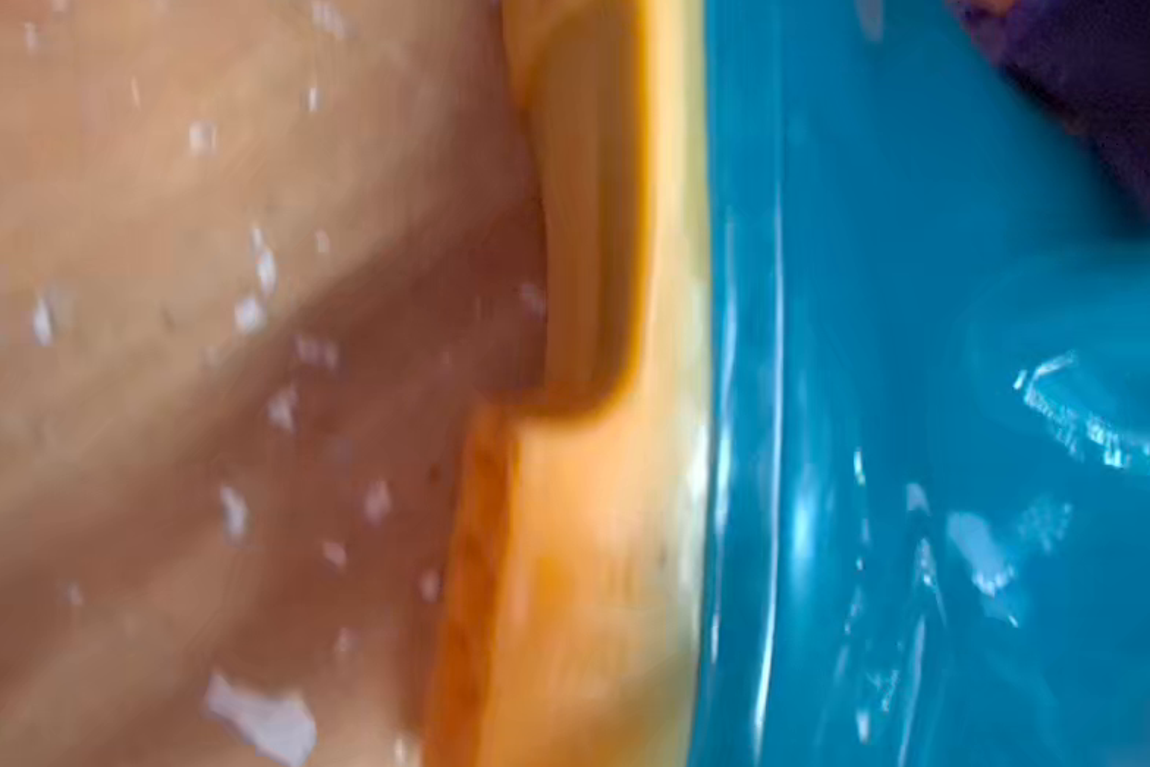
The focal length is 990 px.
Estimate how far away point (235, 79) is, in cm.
18.1
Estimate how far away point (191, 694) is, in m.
0.160
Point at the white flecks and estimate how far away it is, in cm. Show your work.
Location: (263, 719)
Edges: (207, 689), (316, 744)
Apparent span = sqrt((316 - 207)**2 + (744 - 689)**2) = 122 px
Real span ~ 2.0 cm
Distance = focal length * real span / apparent span = 990 * 2.0 / 122 = 16.2 cm
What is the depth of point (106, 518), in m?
0.161
